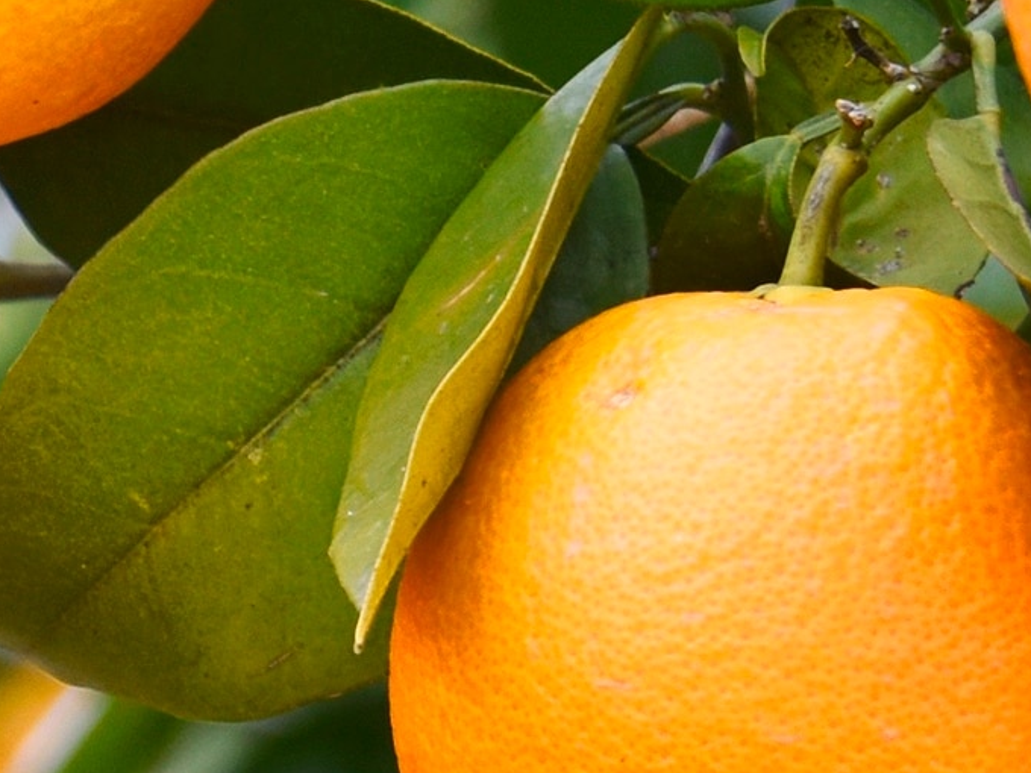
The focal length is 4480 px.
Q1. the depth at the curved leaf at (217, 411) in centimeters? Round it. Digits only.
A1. 42

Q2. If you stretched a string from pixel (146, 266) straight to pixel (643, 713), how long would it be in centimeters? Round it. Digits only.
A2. 7

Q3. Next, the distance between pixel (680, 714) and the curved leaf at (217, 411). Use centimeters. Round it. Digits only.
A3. 6

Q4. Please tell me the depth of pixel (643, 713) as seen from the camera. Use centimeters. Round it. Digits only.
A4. 38

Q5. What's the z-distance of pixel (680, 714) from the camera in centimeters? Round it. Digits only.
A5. 38

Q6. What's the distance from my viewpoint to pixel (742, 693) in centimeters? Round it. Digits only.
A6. 38

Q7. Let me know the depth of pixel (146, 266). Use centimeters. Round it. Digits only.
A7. 41

